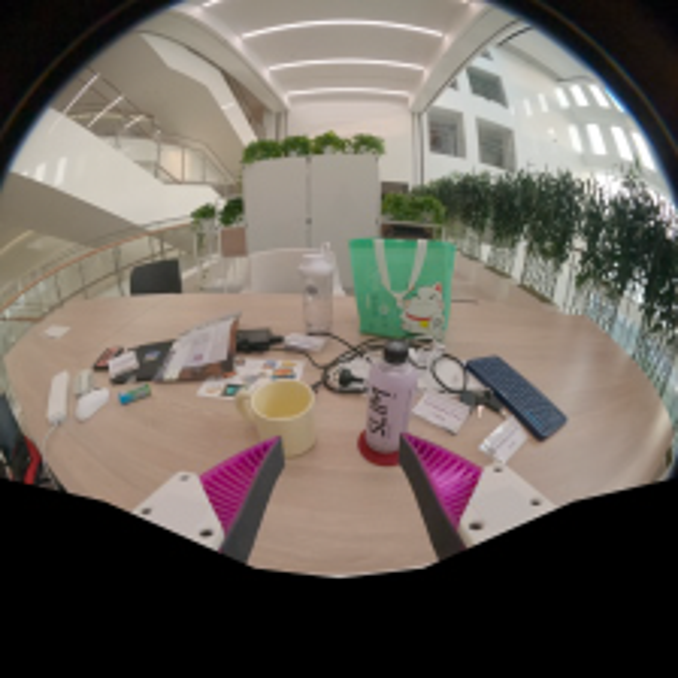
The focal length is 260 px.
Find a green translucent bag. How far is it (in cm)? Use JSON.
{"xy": [398, 289], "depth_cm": 63.0}
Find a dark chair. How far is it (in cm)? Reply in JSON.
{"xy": [155, 276], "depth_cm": 146.9}
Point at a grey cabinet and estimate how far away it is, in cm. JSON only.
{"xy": [313, 204], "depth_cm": 251.1}
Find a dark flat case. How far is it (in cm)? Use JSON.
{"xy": [516, 398], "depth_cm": 44.8}
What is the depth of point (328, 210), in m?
2.54
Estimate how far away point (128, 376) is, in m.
0.49
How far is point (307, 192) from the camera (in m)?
2.46
